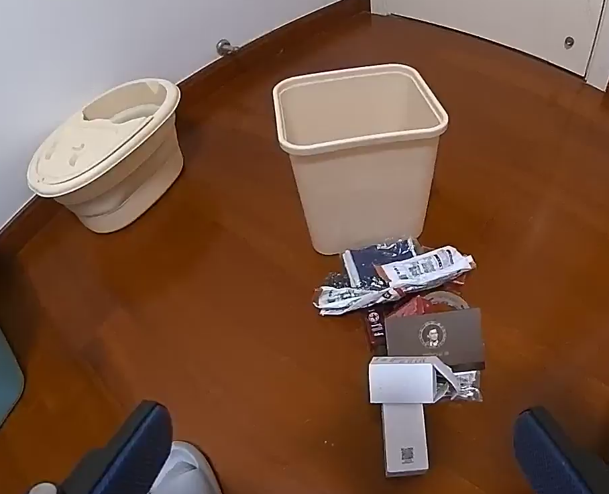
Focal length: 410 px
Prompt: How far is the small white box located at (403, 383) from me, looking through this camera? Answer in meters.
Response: approx. 0.494m

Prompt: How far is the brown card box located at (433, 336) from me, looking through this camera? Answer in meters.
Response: approx. 0.541m

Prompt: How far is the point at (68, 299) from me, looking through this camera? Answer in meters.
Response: approx. 0.777m

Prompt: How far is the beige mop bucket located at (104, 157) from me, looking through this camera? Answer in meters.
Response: approx. 0.716m

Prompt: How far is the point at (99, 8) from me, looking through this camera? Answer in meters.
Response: approx. 0.800m

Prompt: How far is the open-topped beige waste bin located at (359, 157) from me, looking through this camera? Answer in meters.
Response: approx. 0.553m

